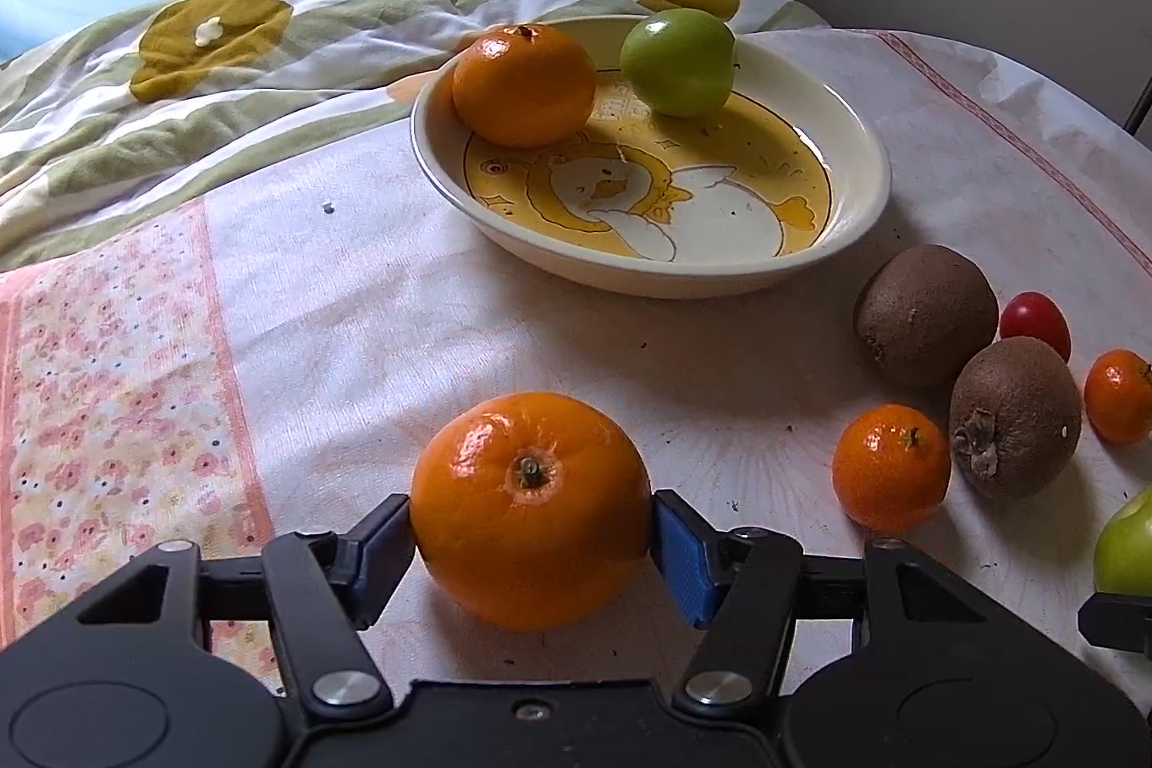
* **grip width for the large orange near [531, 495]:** 5 cm
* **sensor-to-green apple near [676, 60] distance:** 25 cm
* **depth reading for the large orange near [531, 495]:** 13 cm
